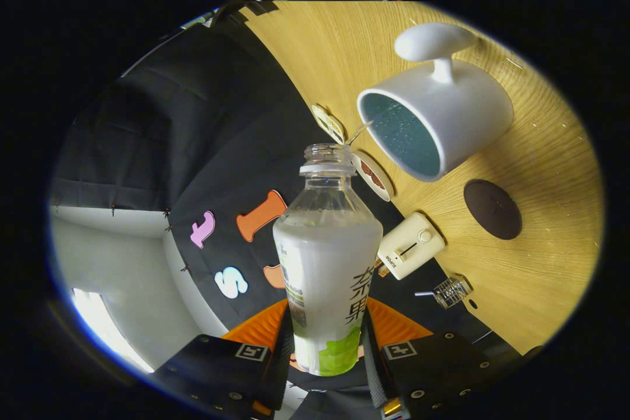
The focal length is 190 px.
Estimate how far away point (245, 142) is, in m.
0.96
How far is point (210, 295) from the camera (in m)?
1.01
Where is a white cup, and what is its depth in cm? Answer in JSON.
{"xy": [440, 109], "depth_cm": 6.8}
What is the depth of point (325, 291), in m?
0.09
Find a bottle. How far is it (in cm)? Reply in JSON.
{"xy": [328, 228], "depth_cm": 8.4}
